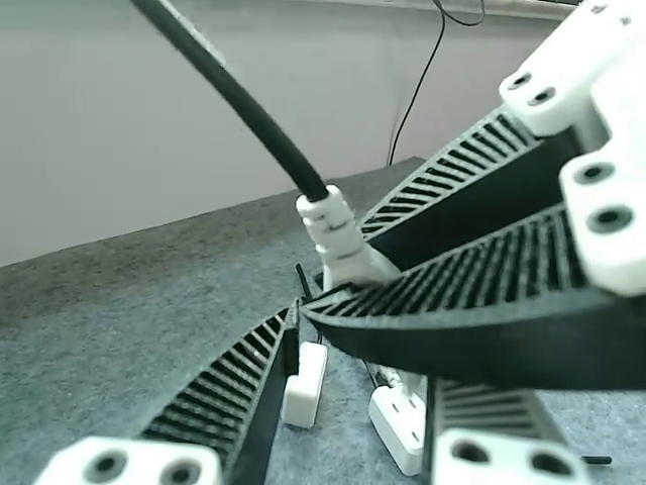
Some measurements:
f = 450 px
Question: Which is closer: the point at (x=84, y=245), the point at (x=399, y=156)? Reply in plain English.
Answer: The point at (x=84, y=245) is closest.

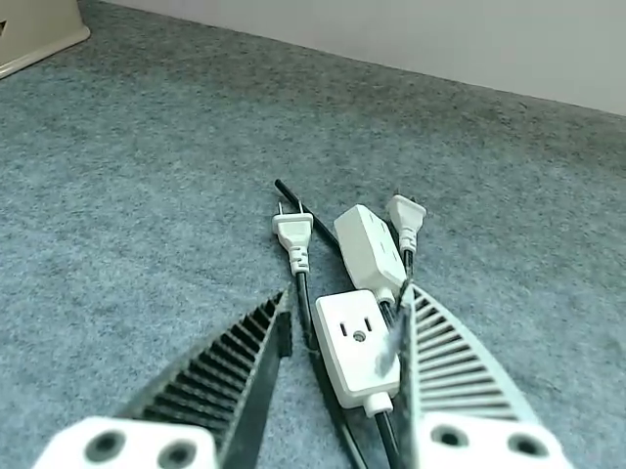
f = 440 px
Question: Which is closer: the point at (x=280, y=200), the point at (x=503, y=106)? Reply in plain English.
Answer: The point at (x=280, y=200) is closest.

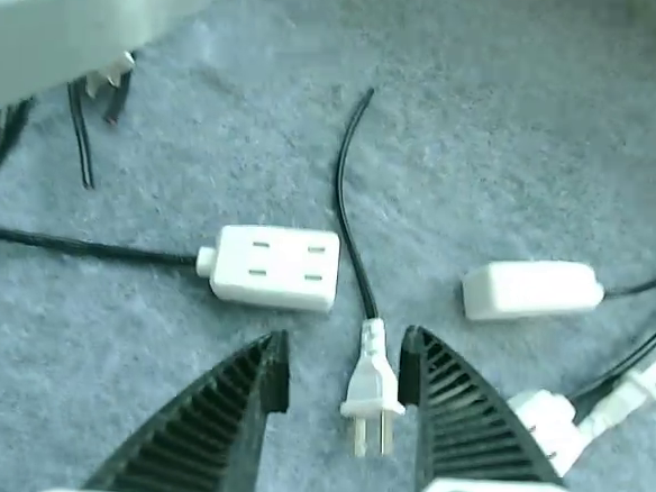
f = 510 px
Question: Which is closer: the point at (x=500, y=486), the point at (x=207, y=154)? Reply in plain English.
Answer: The point at (x=500, y=486) is closest.

